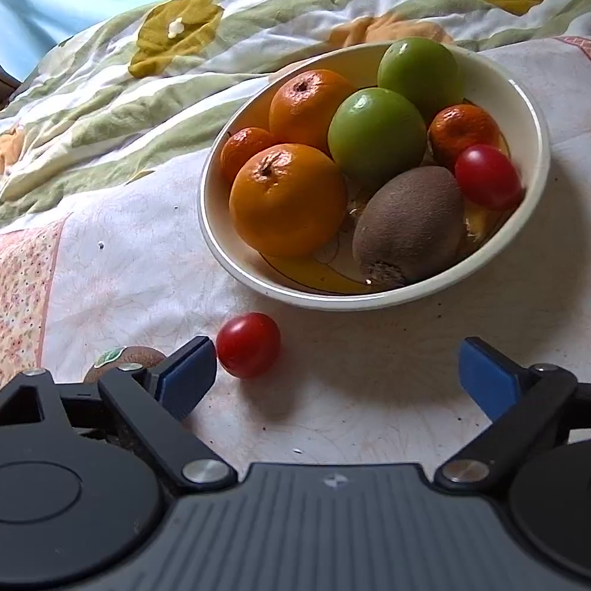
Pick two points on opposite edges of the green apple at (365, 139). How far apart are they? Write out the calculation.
Real size ~ 5.1 cm
Edge pixels: (332, 158), (418, 111)
Apparent size = sqrt((418 - 332)**2 + (158 - 111)**2) = 98 px
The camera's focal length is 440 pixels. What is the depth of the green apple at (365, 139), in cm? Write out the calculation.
Distance = focal length * real size / apparent size = 440 * 5.1 / 98 = 22.9 cm
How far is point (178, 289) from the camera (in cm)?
26.3
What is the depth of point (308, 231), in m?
0.216
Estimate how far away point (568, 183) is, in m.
0.226
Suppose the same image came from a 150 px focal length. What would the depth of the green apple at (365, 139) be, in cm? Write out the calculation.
Distance = focal length * real size / apparent size = 150 * 5.1 / 98 = 7.8 cm
